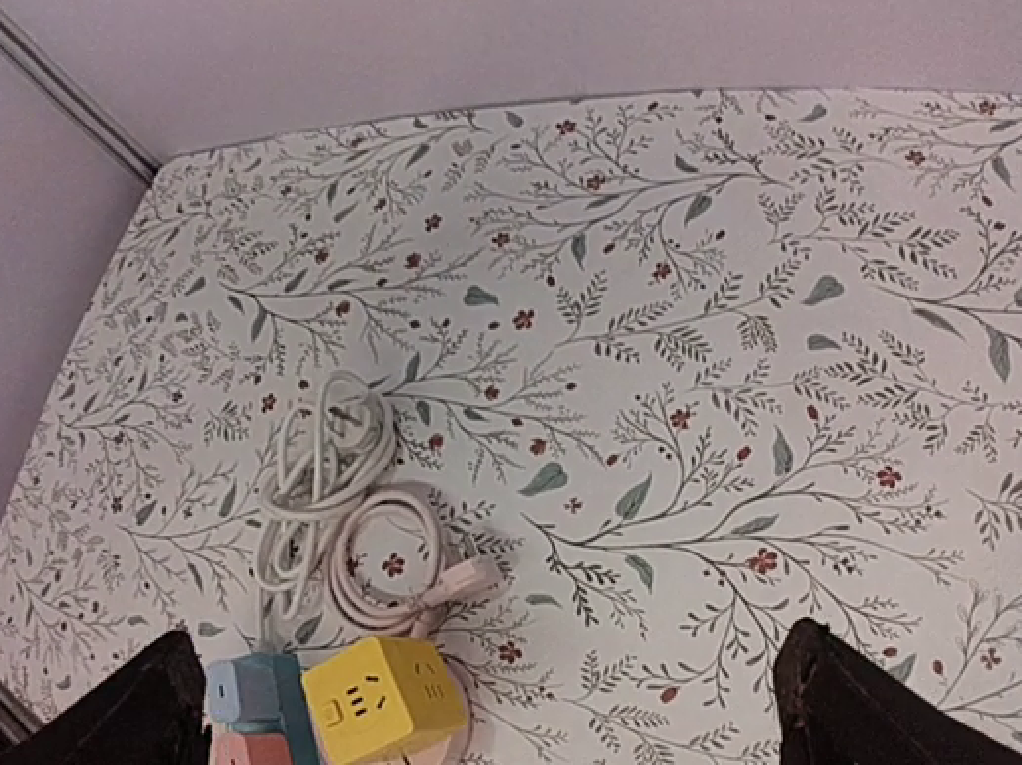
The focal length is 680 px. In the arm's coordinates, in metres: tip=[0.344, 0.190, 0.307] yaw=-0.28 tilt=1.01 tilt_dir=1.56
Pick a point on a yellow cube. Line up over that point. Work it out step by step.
Yellow cube: at (384, 700)
Where the gripper would land: (698, 664)
Offset right in the image ~ -0.148 m
Offset up in the image ~ -0.012 m
Image right, in the arm's axes = (cos(yaw), sin(yaw)) = (cos(-0.28), sin(-0.28)) = (0.961, -0.276)
Image up, in the arm's axes = (-sin(yaw), cos(yaw)) = (0.276, 0.961)
Move = offset right * image right + offset up * image up = -0.148 * (0.961, -0.276) + (-0.012) * (0.276, 0.961) = (-0.146, 0.029) m
New position = tip + move = (0.344, 0.190) + (-0.146, 0.029) = (0.198, 0.219) m
Distance to move = sqrt((-0.146)**2 + 0.029**2) = 0.149 m
Lined up already (within 0.02 m)? 0.149 >= 0.02, so no
